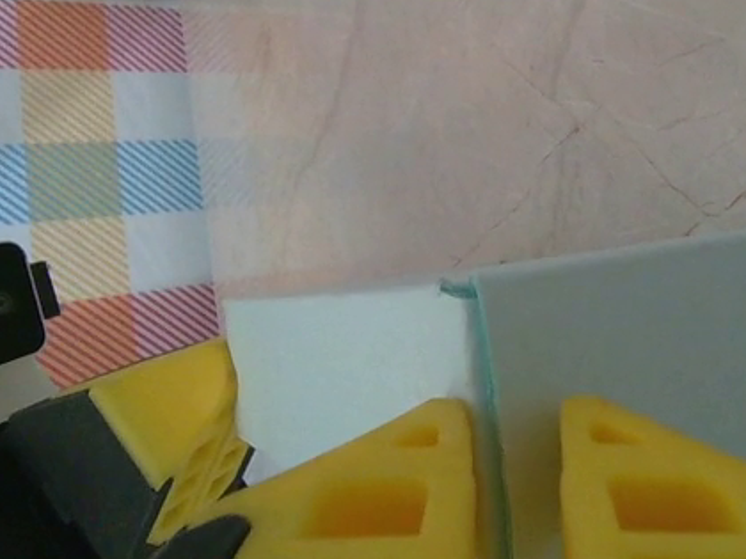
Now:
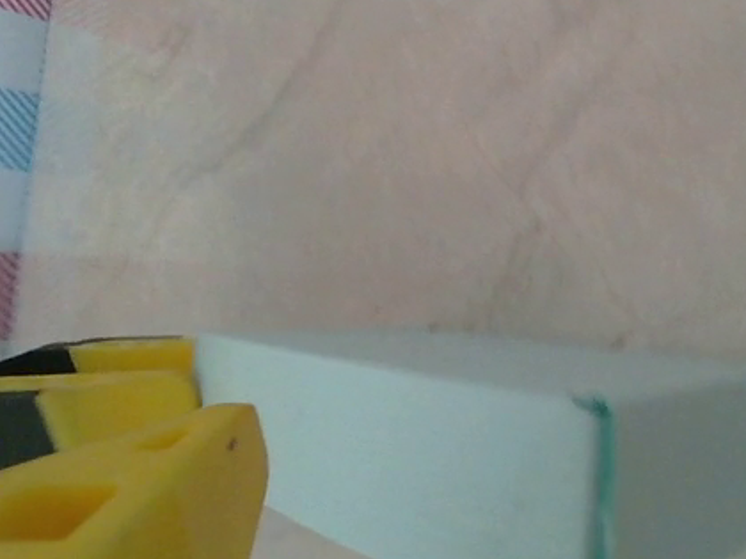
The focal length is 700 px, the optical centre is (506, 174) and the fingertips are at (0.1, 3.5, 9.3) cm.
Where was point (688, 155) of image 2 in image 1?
out of view
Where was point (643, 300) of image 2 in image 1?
[700, 182]
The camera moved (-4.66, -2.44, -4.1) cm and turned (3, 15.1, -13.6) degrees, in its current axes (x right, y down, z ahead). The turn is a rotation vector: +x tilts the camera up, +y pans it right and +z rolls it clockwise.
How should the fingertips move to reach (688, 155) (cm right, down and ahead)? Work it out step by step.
Same point in image 1: out of view, so can't triangulate
Estimated depth ≈ 22.9 cm
Right of the camera = (x - centre x) · depth / focal length = (688 - 506) · 22.9 / 700 = 6.0 cm
Down from the camera = (y - centre y) · depth / focal length = (155 - 174) · 22.9 / 700 = -0.6 cm
From the fingertips = (right, down, depth) - fingertips = (6.0, -0.6, 22.9) - (0.1, 3.5, 9.3) = (5.9, -4.1, 13.6) cm
Between the fingers? no
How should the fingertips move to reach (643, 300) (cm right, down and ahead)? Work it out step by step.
Same point in image 1: (700, 182)
Lens distortion: small
Without the rotation = (700, 182) rotated by (-3, -15.1, 13.6) degrees = (501, 240)
Parallax in x = 501 - 643 = -142 px
Pixels from centre = 501 - 506 = -5 px
Depth = (focal length · move right - pixels from centre · move ahead) / parallax = (700 · (-4.66) - (-5) · (-4.1)) / (-142) = (-3262 - 20.5) / (-142) = -3282.5 / (-142) = 23.1 cm
Right of the camera = (x - centre x) · depth / focal length = (643 - 506) · 23.1 / 700 = 4.5 cm
Down from the camera = (y - centre y) · depth / focal length = (300 - 174) · 23.1 / 700 = 4.2 cm
From the fingertips = (right, down, depth) - fingertips = (4.5, 4.2, 23.1) - (0.1, 3.5, 9.3) = (4.4, 0.7, 13.8) cm
Between the fingers? no
